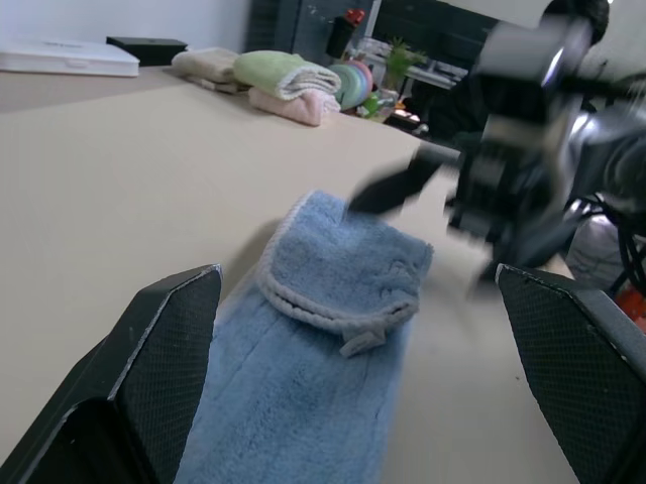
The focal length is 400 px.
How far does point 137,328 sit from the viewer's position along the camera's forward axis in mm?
67

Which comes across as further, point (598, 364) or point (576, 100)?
point (576, 100)

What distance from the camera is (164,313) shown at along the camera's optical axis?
0.071 metres

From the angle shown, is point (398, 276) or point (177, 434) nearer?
point (177, 434)

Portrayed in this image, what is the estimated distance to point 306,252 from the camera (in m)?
0.281

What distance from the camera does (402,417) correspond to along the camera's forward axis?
0.686 ft

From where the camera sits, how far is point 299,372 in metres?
0.204

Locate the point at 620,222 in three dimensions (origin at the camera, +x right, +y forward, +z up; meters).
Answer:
(0.237, 0.311, 0.017)

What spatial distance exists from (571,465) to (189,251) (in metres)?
0.255

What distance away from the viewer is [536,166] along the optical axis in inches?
8.37

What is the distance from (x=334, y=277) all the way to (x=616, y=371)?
0.693 feet

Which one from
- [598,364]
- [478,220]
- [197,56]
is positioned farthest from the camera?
[197,56]

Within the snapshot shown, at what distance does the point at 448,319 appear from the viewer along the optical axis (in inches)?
11.69

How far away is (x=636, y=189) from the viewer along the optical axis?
0.852 ft

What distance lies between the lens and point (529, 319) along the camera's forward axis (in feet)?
0.288

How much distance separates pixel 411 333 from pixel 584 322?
0.684 ft

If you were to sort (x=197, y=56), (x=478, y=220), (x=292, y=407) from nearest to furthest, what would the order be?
(x=292, y=407) → (x=478, y=220) → (x=197, y=56)

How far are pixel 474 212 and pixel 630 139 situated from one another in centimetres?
12.1

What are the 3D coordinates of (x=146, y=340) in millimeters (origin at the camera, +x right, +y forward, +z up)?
(-29, 65, -16)

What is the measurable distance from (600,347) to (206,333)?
7.8cm

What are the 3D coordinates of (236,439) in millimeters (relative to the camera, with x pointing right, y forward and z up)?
(-35, 164, -81)

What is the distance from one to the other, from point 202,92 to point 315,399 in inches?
23.95
